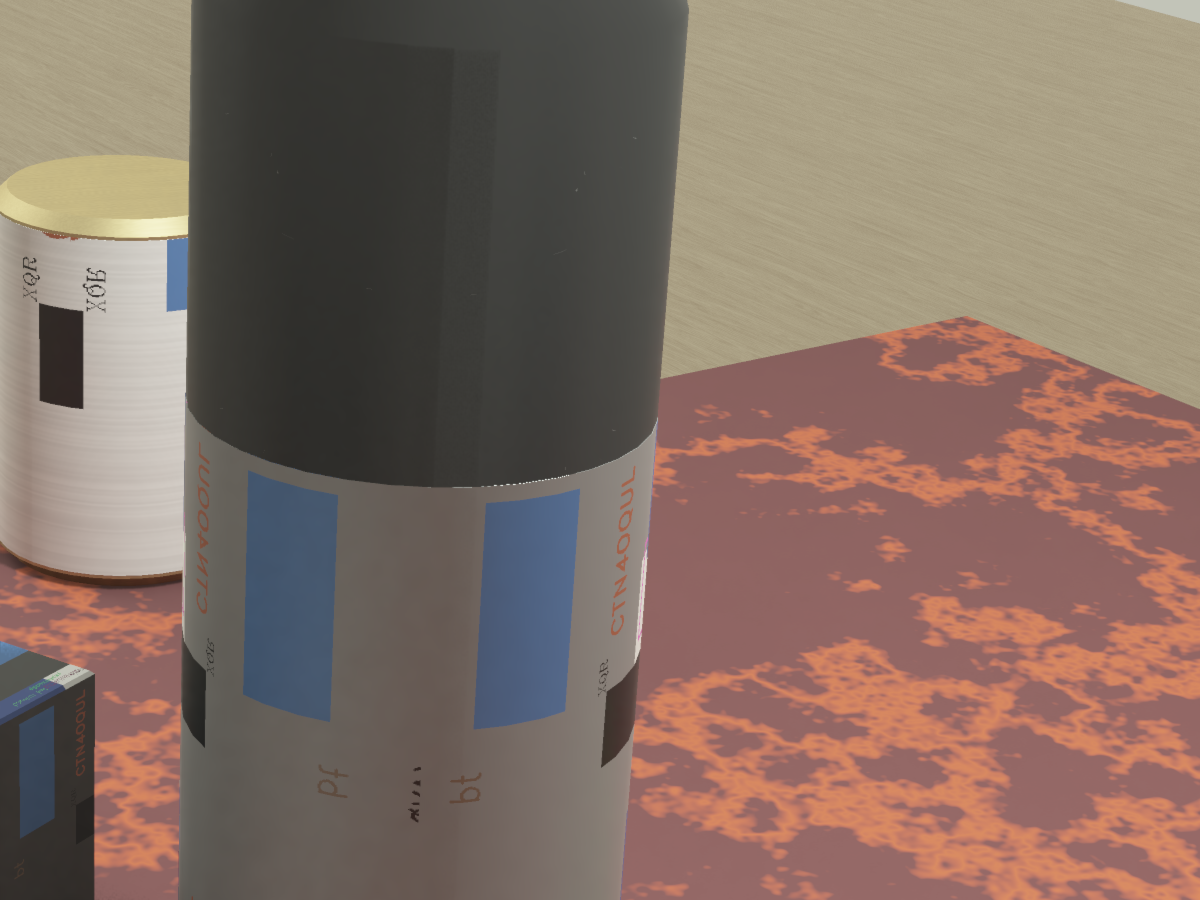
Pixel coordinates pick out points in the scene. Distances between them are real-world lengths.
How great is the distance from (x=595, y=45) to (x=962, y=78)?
4768 millimetres

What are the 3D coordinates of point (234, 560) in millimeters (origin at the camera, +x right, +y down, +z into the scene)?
(-66, 20, 512)

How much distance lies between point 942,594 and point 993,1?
510.6cm

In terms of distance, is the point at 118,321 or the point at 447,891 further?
the point at 118,321

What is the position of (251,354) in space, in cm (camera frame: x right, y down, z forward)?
(-6.1, -1.7, 49.6)

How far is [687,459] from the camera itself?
0.948m

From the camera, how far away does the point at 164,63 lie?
15.992 ft

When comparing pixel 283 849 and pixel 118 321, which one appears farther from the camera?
pixel 118 321

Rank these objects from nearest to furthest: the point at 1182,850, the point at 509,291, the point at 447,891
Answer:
the point at 509,291, the point at 447,891, the point at 1182,850

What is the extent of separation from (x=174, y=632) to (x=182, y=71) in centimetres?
413.5

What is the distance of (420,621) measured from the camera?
503mm

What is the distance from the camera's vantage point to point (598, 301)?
49.5 cm

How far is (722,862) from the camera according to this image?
0.694 m

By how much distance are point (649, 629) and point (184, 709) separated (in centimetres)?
29.1

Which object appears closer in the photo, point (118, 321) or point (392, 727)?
point (392, 727)

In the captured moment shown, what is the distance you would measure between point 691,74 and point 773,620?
4.282 meters

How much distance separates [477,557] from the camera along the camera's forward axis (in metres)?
0.500

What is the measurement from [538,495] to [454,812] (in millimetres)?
62

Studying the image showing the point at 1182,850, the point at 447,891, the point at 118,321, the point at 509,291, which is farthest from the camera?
the point at 118,321

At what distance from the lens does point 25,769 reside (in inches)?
23.14

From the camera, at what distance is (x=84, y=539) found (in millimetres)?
813

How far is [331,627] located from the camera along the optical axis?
50.5cm

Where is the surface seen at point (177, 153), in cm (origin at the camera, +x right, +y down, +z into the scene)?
(-64.3, -45.1, 434.8)
